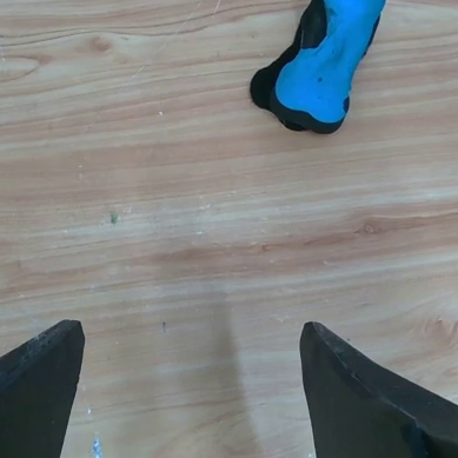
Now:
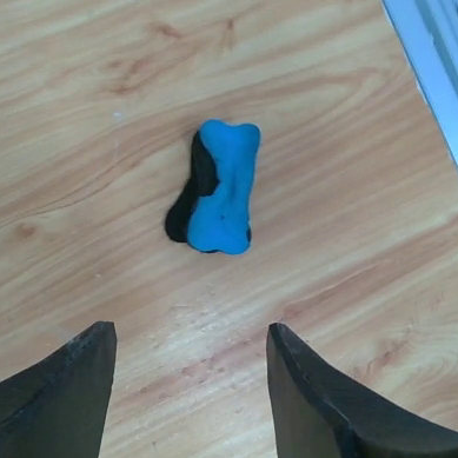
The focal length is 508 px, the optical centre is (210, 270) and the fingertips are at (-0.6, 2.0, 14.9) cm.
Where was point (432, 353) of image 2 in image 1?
out of view
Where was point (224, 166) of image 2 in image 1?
[336, 25]
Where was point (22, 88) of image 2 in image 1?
out of view
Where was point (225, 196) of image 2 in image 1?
[329, 57]
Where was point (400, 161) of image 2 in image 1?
out of view
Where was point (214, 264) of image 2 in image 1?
[294, 143]
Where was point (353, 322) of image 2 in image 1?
[447, 265]
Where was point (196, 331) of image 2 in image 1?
[253, 209]
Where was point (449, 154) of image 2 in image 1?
out of view
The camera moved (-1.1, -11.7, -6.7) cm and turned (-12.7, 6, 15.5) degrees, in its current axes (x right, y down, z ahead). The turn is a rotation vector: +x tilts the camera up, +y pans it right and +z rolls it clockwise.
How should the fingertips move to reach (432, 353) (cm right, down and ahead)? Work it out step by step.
Same point in image 1: out of view, so can't triangulate
Depth by eye ≈ 32.8 cm
Right of the camera = (x − centre x) × depth / focal length = (432 − 210) × 32.8 / 508 = 14.3 cm
Down from the camera = (y − centre y) × depth / focal length = (353 − 270) × 32.8 / 508 = 5.4 cm
Offset = (right, down, depth) − fingertips = (14.3, 5.4, 32.8) − (-0.6, 2.0, 14.9) = (14.9, 3.4, 17.9) cm
If I closed now, would that point be between the fingertips? no
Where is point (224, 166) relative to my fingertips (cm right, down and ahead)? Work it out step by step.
Same point in image 1: (336, 25)
Lens distortion: small
With the camera's turn undone = (336, 25) rotated by (12.7, -6, -15.5) degrees = (200, -150)
Shift in y = -150 − 166 = -316 px
Pixels from centre = -150 − 270 = -420 px
Depth = (focal length × move down − pixels from centre × move ahead) / shift = (508 × (-11.7) − (-420) × (-6.7)) / (-316) = (-5943.6 − 2814) / (-316) = -8757.6 / (-316) = 27.7 cm
Right of the camera = (x − centre x) × depth / focal length = (224 − 210) × 27.7 / 508 = 0.8 cm
Down from the camera = (y − centre y) × depth / focal length = (166 − 270) × 27.7 / 508 = -5.7 cm
Offset = (right, down, depth) − fingertips = (0.8, -5.7, 27.7) − (-0.6, 2.0, 14.9) = (1.4, -7.7, 12.8) cm
If I closed now, would that point be between the fingertips? no
